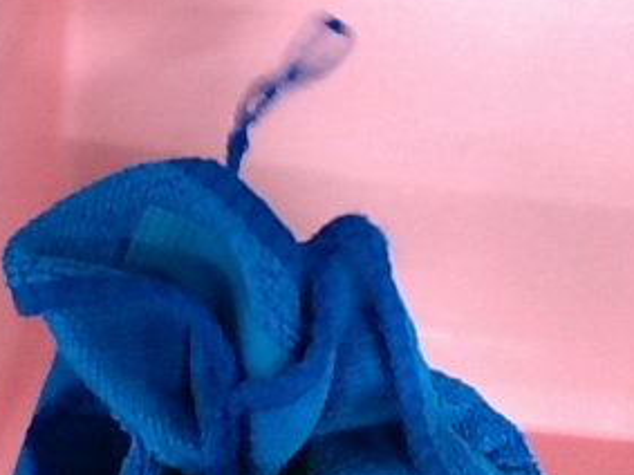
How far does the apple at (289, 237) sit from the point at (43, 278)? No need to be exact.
No apple visible.
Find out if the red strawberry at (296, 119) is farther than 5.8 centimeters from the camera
Red strawberry not found.
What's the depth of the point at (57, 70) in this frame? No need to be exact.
33 centimeters.
